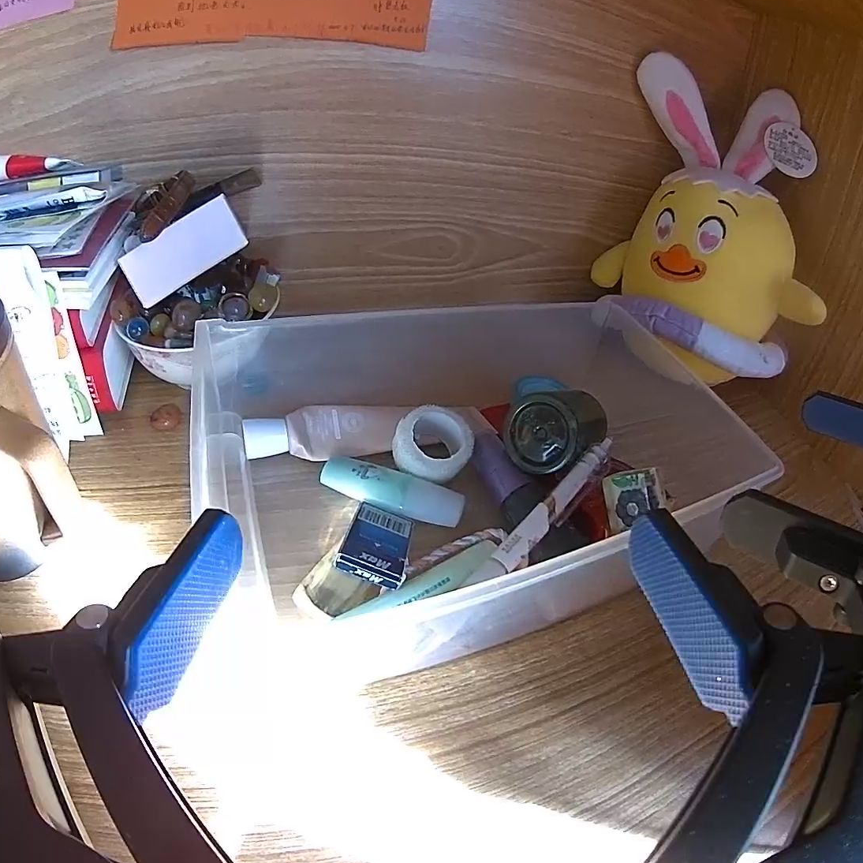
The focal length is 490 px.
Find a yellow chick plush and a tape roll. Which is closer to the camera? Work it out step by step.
Yellow chick plush: pixel (711, 251), depth ≈ 30.5 cm
Tape roll: pixel (430, 421), depth ≈ 25.1 cm
Comparison: 25.1 < 30.5
Closer: tape roll
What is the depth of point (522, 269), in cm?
41.1
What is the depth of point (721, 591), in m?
0.070
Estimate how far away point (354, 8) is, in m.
0.240
